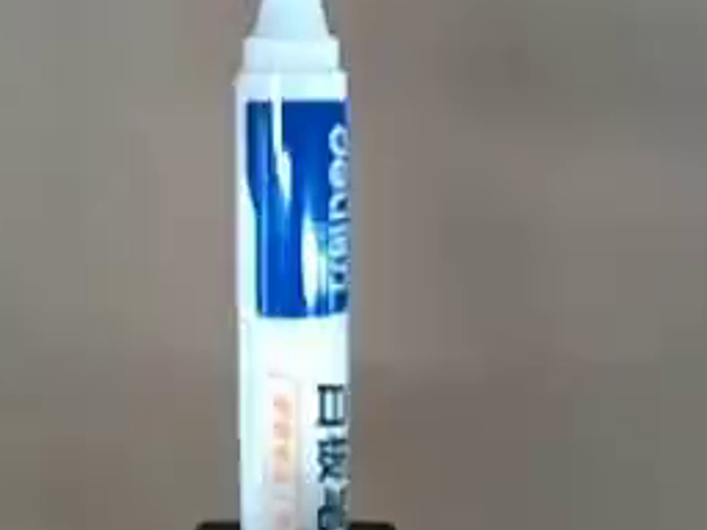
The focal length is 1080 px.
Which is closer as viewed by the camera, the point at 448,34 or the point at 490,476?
the point at 448,34

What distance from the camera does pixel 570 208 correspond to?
9.34 inches

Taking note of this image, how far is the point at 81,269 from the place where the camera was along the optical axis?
23.2cm

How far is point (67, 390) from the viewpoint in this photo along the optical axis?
241mm

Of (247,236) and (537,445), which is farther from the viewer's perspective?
(537,445)

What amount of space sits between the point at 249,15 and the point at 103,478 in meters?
0.112

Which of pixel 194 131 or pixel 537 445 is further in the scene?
pixel 537 445

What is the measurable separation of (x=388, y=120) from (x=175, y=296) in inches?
2.38

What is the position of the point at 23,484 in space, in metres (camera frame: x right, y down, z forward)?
(-0.076, 0.050, 0.247)

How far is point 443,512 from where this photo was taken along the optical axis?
0.260m

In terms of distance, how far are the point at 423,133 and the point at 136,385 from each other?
0.279 feet

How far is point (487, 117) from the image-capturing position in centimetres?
22.9

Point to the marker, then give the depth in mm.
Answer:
(291, 385), 136 mm

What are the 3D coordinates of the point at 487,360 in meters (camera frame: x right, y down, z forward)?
(0.031, 0.022, 0.247)

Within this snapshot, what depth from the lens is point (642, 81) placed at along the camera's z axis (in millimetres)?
229

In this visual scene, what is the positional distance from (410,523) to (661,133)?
0.357 feet

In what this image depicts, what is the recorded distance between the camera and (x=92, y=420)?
244 mm

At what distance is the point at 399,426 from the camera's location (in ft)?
0.824
